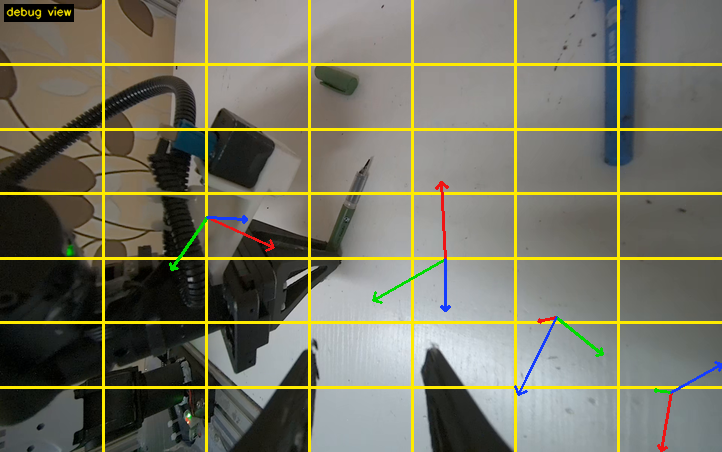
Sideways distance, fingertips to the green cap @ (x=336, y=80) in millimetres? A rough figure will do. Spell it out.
Left thirty millimetres.
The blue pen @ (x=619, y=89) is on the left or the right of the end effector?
Right.
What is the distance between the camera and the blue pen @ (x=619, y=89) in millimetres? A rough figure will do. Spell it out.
One hundred twenty-five millimetres.
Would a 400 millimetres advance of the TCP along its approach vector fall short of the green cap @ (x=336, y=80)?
No.
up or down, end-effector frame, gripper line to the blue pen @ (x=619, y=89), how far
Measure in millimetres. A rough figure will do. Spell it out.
Up eighty-five millimetres.
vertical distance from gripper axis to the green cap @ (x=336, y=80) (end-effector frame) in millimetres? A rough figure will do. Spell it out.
Up ninety millimetres.
